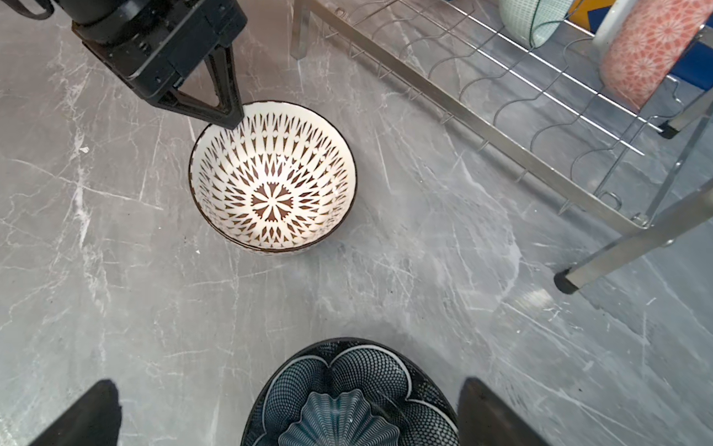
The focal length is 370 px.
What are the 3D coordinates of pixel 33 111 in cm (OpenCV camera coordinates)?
(-29.0, -9.3, 28.1)

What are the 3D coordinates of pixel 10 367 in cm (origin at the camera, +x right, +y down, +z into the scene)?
(-21.9, 8.7, 20.8)

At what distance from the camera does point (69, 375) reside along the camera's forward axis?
0.216 m

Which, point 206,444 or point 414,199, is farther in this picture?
point 414,199

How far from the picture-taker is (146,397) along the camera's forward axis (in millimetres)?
224

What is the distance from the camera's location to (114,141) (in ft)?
0.946

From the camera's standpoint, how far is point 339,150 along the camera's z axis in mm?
292

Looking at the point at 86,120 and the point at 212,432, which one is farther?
the point at 86,120

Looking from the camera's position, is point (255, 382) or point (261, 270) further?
point (261, 270)

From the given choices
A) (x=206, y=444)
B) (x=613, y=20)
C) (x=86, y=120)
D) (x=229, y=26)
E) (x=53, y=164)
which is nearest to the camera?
(x=229, y=26)

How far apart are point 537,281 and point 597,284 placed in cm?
5.0

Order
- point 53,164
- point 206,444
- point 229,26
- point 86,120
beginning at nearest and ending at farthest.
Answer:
1. point 229,26
2. point 206,444
3. point 53,164
4. point 86,120

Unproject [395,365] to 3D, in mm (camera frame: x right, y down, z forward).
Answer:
(19, 71, 217)

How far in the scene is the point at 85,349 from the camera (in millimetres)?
224

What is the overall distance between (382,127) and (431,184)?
2.74 inches

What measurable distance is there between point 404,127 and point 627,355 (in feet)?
0.765

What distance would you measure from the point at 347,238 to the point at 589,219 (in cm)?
21.8

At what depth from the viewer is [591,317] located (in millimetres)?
326

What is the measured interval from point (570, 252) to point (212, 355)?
29.5 cm

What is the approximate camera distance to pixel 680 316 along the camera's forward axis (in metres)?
0.345

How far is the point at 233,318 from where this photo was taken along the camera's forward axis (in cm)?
25.6

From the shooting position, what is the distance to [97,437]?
0.077 meters
